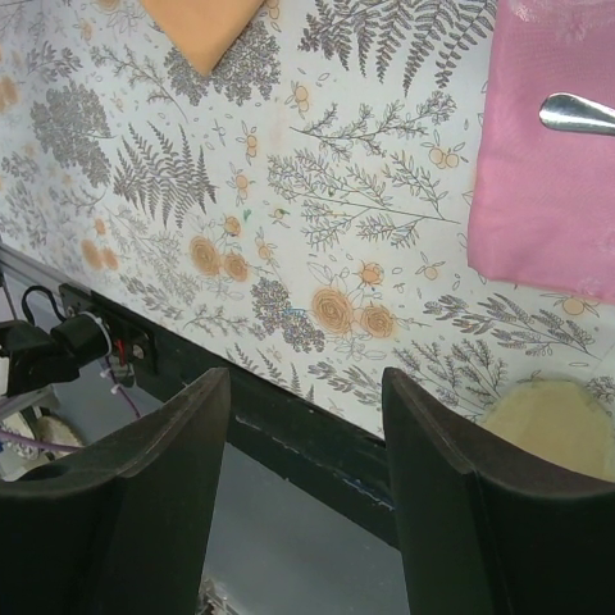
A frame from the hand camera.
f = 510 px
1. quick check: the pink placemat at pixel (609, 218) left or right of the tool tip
right
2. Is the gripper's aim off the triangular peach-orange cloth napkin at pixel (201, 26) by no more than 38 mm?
Nope.
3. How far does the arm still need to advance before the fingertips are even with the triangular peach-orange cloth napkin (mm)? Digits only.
309
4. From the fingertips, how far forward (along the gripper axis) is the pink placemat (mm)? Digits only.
121
